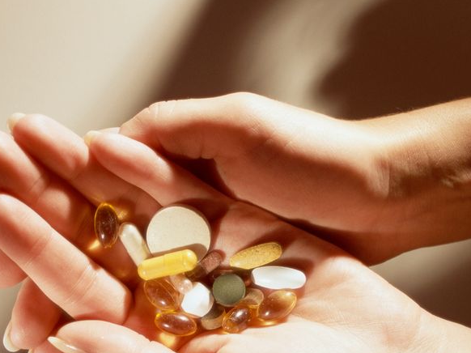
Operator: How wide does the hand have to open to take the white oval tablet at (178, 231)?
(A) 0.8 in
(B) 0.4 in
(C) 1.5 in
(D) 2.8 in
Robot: A
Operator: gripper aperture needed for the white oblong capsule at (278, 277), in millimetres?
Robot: 8 mm.
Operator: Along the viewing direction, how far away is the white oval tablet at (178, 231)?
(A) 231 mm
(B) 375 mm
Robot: A
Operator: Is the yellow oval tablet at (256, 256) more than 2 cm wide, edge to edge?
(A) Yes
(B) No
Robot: B
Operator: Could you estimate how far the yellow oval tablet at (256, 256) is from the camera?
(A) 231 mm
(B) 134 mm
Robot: A
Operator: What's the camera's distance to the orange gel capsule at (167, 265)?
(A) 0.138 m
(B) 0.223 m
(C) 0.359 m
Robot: B
